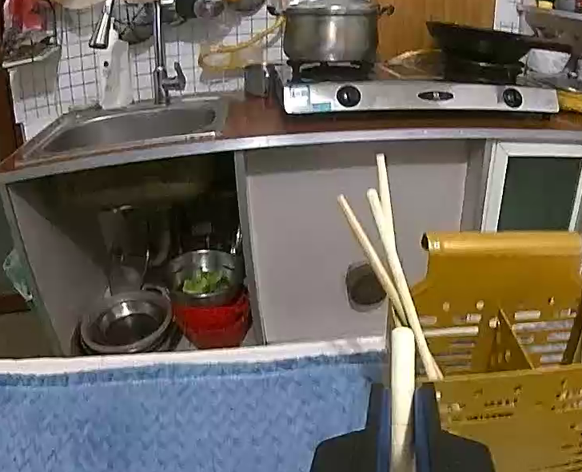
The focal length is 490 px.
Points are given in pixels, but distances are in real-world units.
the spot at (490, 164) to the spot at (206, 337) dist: 87 centimeters.
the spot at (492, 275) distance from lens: 29 centimeters.
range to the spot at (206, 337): 132 centimeters.
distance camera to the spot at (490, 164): 112 centimeters.
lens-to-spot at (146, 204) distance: 118 centimeters.
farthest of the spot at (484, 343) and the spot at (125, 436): The spot at (125, 436).
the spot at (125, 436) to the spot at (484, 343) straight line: 29 centimeters.
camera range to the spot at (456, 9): 146 centimeters.
